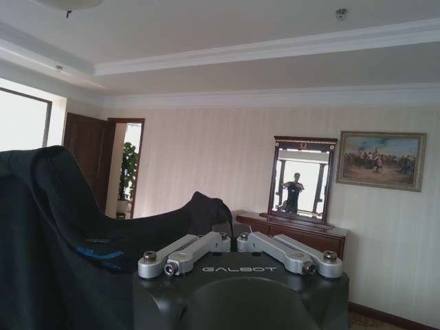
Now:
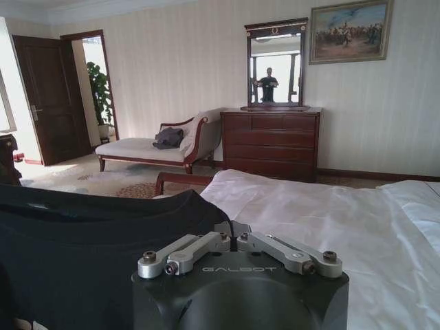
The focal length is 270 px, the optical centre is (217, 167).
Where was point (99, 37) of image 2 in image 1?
[140, 124]
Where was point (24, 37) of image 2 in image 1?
[77, 115]
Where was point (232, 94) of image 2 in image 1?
[253, 198]
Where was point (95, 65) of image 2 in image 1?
[132, 145]
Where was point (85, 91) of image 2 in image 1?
[115, 167]
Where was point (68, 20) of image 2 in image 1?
[118, 106]
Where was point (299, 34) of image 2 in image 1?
[327, 152]
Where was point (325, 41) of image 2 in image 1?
[354, 163]
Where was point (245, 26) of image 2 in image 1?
[275, 136]
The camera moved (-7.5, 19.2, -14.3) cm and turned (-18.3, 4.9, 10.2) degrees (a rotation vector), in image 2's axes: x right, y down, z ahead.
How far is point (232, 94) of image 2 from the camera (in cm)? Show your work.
Same point in image 1: (253, 198)
Lens distortion: small
Without the rotation = (253, 198) rotated by (18.3, -4.9, -10.2) degrees = (227, 106)
Shift in y = 106 − 94 = 12 px
Pixels from centre = 106 − 167 = -61 px
Depth = (focal length × move down − pixels from centre × move ahead) ÷ shift = (270 × 19.2 − (-61) × (-14.3)) ÷ 12 = (5184 − 872.3) ÷ 12 = 4311.7 ÷ 12 = 359.3 cm
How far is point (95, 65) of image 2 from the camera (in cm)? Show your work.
Same point in image 1: (132, 145)
Lens distortion: small
Without the rotation = (132, 145) rotated by (18.3, -4.9, -10.2) degrees = (87, 71)
Shift in x = 87 − 95 = -8 px, too small to triangulate
Estimated depth ≈ 471.3 cm
